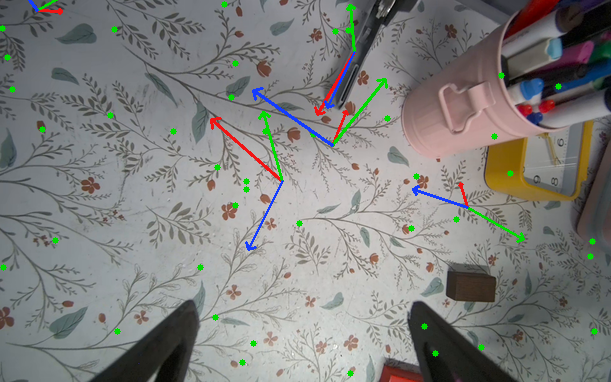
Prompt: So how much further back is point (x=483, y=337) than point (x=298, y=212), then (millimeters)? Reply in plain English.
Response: Depth-wise, point (x=483, y=337) exceeds point (x=298, y=212) by 44 mm.

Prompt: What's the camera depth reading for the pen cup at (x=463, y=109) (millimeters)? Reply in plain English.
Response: The pen cup at (x=463, y=109) has a depth from the camera of 187 mm.

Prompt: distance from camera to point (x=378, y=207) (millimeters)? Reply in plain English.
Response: The estimated depth of point (x=378, y=207) from the camera is 257 mm.

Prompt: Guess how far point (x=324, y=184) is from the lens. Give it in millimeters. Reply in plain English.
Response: The scene depth at point (x=324, y=184) is 245 mm.

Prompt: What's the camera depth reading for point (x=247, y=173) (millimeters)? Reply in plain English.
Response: The range from the camera to point (x=247, y=173) is 229 mm.

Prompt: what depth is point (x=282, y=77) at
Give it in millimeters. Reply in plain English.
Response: In this image, the depth of point (x=282, y=77) is roughly 239 mm.

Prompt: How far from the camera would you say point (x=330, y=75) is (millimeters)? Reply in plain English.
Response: Point (x=330, y=75) has a depth from the camera of 249 mm.

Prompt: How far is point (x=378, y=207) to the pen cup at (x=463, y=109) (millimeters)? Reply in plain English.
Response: Measured point to point, point (x=378, y=207) and the pen cup at (x=463, y=109) are 121 mm apart.

